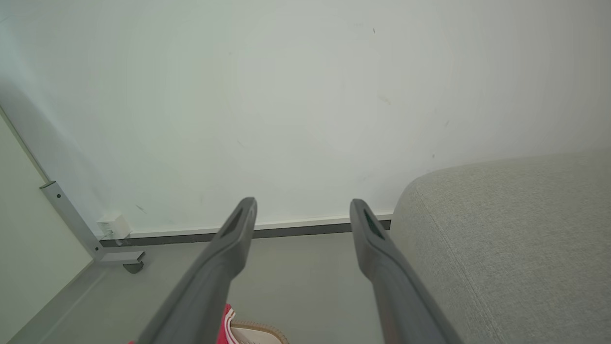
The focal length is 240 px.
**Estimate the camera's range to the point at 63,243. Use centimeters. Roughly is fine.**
71 cm

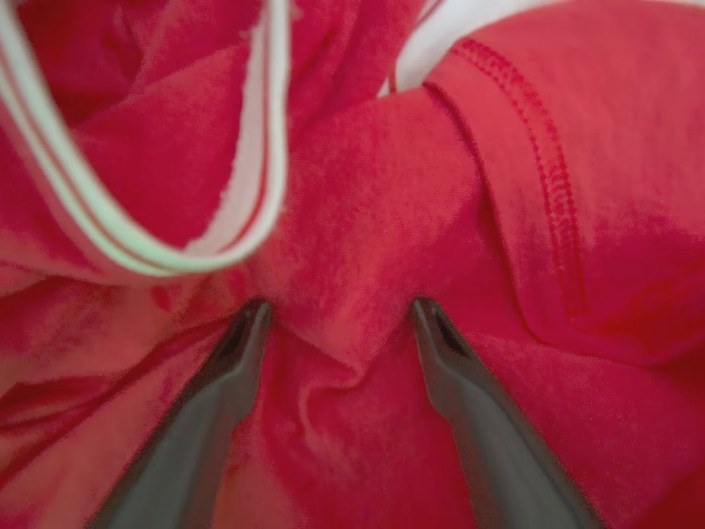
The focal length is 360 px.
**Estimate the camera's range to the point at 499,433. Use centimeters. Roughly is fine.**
7 cm

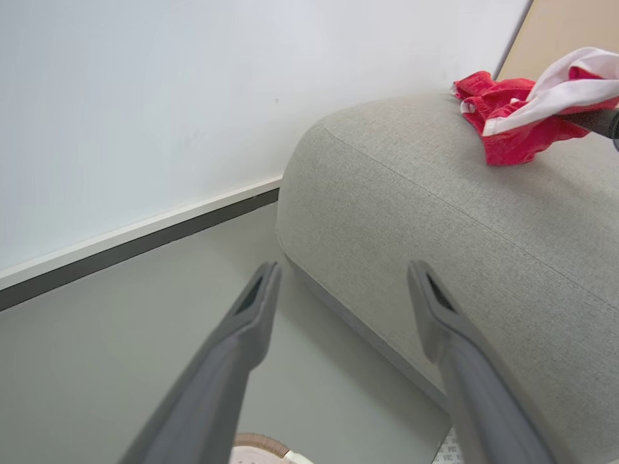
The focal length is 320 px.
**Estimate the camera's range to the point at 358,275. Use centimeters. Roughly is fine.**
42 cm

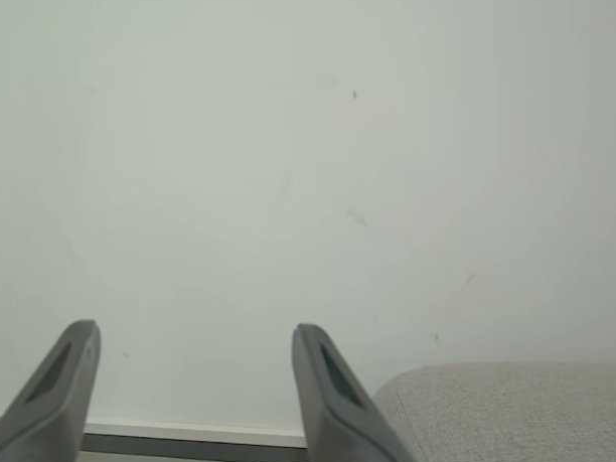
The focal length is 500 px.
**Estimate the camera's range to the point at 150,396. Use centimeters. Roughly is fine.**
77 cm

